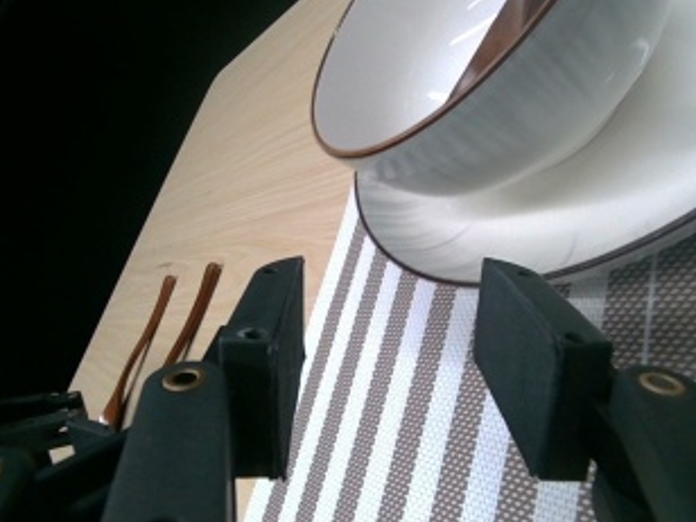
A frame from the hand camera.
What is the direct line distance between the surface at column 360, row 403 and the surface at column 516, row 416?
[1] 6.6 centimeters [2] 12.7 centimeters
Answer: [2] 12.7 centimeters
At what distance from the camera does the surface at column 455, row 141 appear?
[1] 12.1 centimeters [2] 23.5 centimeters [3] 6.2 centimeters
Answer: [1] 12.1 centimeters
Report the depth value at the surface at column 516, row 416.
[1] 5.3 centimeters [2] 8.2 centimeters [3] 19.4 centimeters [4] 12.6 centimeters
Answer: [2] 8.2 centimeters
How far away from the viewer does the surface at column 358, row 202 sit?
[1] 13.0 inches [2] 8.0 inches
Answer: [2] 8.0 inches
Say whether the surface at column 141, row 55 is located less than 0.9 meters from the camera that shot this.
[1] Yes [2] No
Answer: [2] No
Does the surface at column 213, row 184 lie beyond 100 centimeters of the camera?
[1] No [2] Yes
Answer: [1] No
